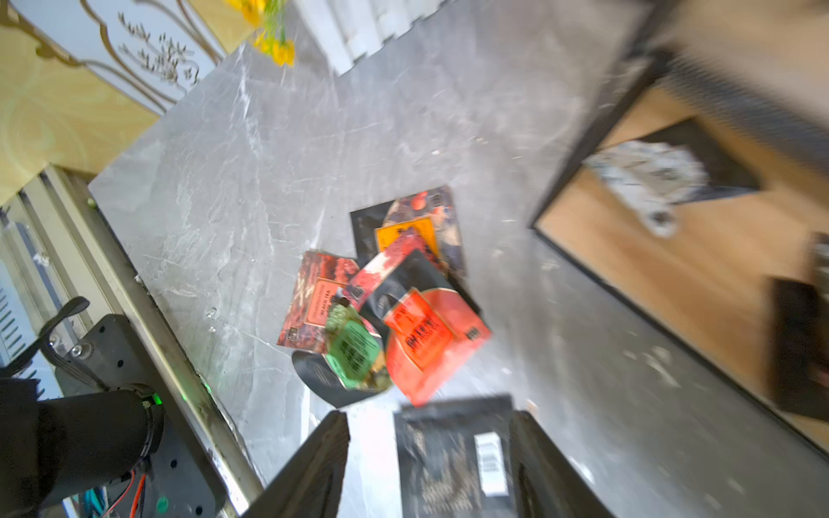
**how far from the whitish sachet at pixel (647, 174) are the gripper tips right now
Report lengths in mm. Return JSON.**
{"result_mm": 241}

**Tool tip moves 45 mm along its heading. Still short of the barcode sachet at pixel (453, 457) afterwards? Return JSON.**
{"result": true}

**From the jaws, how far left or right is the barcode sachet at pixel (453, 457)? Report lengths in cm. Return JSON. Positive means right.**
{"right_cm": 2.1}

